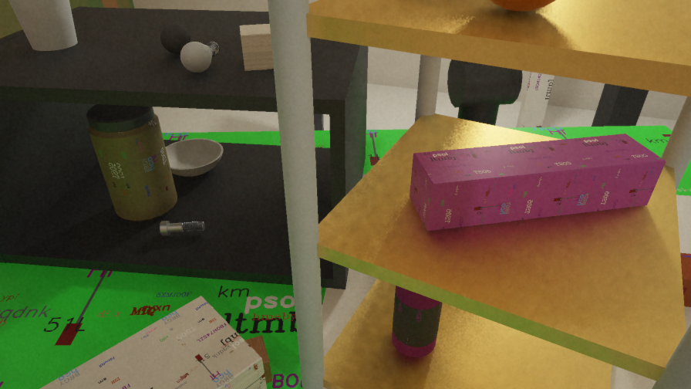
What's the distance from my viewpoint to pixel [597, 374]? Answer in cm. Approximately 43.3 centimeters
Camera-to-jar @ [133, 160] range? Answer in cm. Approximately 56.7 centimeters
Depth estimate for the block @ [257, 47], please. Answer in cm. Approximately 46.0 centimeters
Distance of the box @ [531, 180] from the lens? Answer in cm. Approximately 34.2 centimeters
